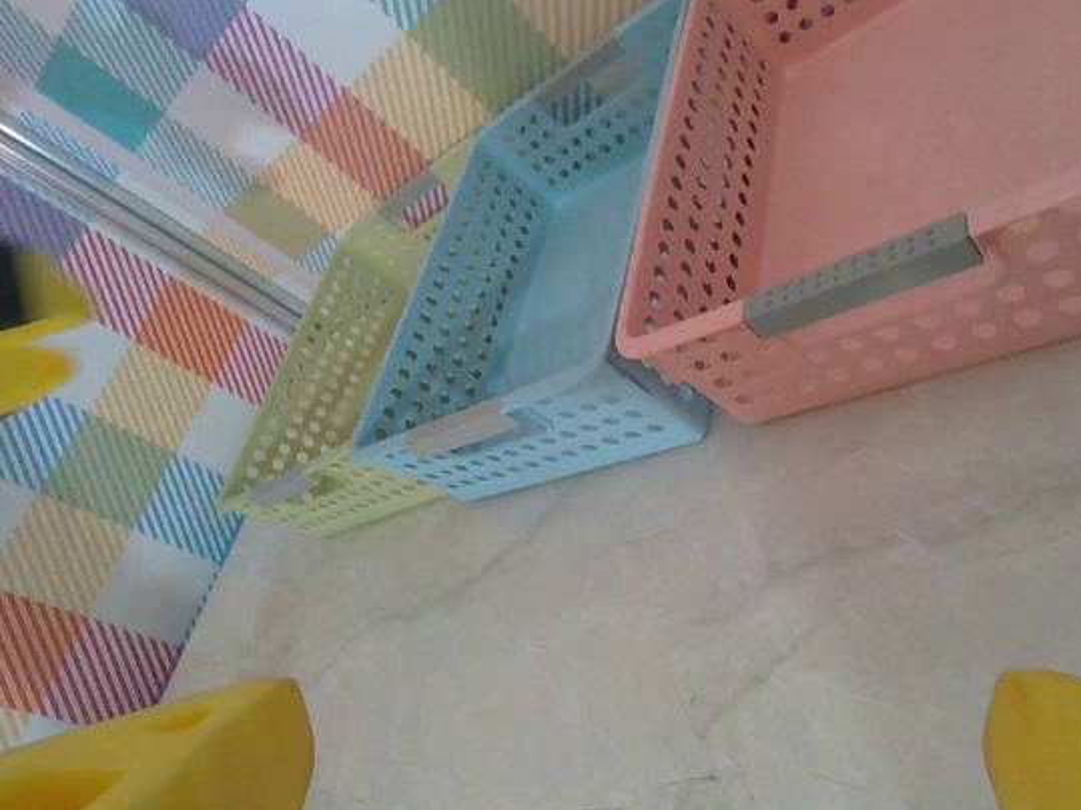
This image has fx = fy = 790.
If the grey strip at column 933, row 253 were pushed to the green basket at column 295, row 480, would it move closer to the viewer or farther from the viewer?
Farther.
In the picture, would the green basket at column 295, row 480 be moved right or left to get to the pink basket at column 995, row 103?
Right.
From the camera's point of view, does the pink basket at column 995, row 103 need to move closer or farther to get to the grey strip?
Closer.
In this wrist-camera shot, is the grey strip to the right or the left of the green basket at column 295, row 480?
Right.
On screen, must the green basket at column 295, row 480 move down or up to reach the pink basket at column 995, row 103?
Up.
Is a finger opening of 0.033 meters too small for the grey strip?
No.
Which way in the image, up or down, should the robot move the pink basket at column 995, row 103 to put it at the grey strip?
Down.
